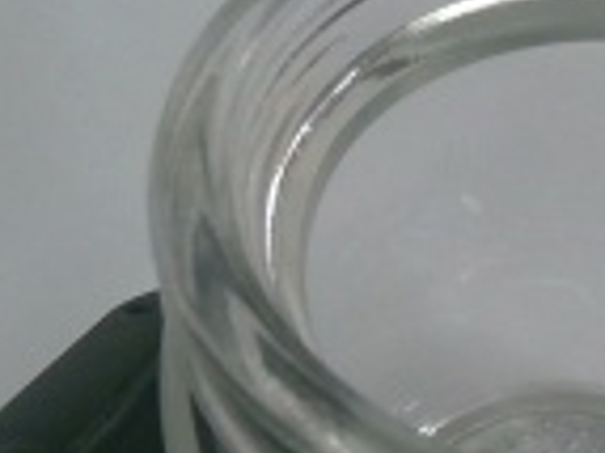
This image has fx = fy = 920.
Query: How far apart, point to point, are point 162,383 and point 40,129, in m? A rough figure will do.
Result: ~0.15 m
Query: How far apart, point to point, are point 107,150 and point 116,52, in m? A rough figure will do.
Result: ~0.03 m
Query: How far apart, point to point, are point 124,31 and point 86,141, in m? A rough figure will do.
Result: ~0.04 m
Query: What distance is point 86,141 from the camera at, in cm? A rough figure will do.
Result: About 21 cm.
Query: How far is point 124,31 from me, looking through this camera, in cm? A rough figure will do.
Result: 24 cm or so.
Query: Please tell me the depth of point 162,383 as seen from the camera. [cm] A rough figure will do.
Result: Roughly 8 cm.
